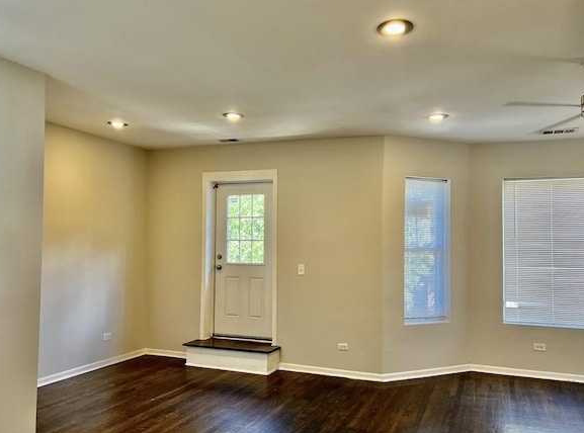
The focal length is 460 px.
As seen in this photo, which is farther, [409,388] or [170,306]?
[170,306]

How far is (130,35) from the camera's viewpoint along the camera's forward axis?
8.01 feet

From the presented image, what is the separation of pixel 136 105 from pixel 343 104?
1.69m

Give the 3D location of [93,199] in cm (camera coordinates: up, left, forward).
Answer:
(18, 214, 495)

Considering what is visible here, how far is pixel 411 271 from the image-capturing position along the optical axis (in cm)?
486

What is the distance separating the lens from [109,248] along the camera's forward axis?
518 centimetres

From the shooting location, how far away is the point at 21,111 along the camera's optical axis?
2.90m

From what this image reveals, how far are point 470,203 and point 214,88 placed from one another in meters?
3.19

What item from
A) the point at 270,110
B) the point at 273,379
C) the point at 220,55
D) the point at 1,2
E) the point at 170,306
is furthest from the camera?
the point at 170,306

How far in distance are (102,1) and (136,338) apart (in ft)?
14.3

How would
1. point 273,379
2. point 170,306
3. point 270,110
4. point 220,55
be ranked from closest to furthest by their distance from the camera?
point 220,55 < point 270,110 < point 273,379 < point 170,306

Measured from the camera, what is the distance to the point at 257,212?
213 inches

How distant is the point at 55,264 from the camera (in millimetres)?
4512

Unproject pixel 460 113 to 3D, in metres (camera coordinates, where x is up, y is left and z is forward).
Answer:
(0.87, -1.42, 3.87)

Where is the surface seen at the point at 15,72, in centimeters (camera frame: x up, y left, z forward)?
(90, 172, 287)

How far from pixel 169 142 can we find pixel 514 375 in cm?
459

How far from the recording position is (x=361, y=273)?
475 centimetres

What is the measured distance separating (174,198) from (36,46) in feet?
10.2

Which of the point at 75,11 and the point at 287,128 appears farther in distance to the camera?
the point at 287,128

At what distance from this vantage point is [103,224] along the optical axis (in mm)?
5090

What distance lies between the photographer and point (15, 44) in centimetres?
258

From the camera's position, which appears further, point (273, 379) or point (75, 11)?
point (273, 379)

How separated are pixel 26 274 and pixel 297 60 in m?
2.17
